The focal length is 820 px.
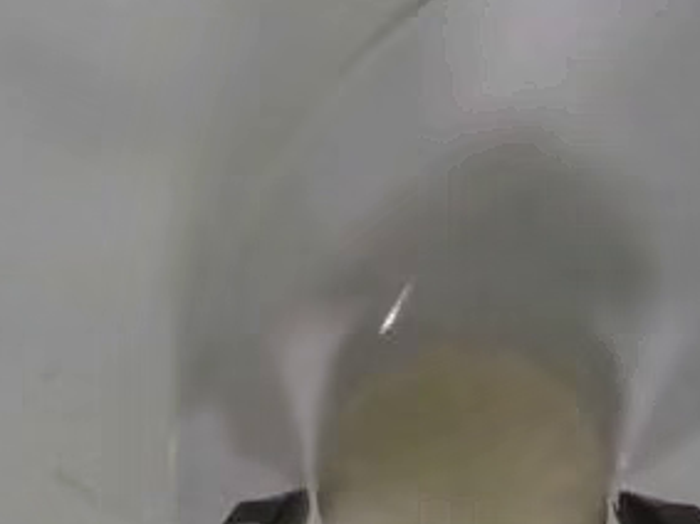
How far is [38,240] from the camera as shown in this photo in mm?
259

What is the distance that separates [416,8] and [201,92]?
69mm

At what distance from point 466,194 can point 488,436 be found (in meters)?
0.07

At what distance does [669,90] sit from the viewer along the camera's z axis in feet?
0.75

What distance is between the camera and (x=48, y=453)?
25.8cm

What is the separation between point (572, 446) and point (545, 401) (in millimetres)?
16

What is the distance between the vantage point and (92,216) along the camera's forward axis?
258 mm

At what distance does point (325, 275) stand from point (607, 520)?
11.1 centimetres

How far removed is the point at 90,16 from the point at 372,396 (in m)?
0.14

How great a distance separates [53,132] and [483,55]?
0.13m

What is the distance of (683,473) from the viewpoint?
0.23 m

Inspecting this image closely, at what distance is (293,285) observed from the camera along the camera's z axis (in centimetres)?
23.5

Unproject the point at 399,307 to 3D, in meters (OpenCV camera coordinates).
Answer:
(0.015, 0.014, 0.240)

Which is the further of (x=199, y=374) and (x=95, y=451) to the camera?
(x=95, y=451)

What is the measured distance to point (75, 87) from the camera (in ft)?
0.85

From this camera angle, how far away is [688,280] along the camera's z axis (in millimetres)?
232

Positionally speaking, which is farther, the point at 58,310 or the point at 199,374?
the point at 58,310

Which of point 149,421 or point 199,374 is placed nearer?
point 199,374

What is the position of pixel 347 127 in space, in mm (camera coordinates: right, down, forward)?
(0, -37, 230)

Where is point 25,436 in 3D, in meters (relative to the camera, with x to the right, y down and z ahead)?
(-0.099, 0.054, 0.259)

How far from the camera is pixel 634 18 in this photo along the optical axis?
22.5cm
